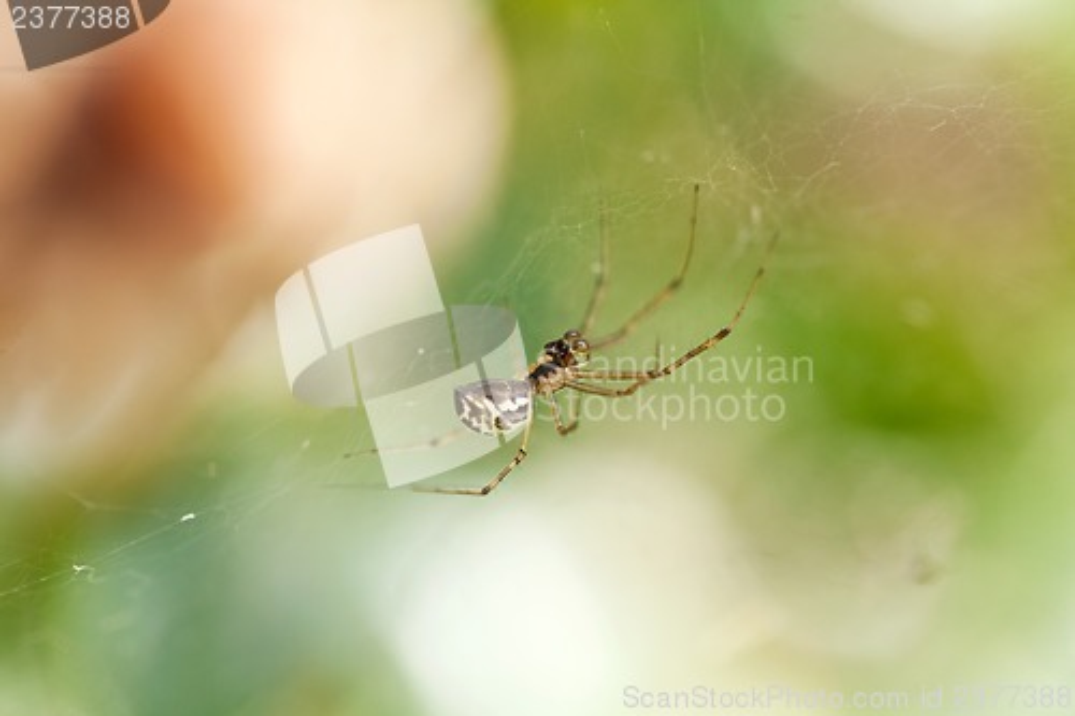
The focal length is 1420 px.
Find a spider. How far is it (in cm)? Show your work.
Pixel: (575, 370)
Edge pixels: (420, 491), (772, 241)
Apparent span = √((772 − 420)² + (491 − 241)²) = 432 px
Actual span ≈ 1.7 cm
Distance = focal length × actual span ÷ apparent span = 1420 × 1.7 ÷ 432 = 5.6 cm
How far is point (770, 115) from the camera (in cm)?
5.3
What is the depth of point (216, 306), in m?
0.05
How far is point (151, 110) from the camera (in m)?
0.04
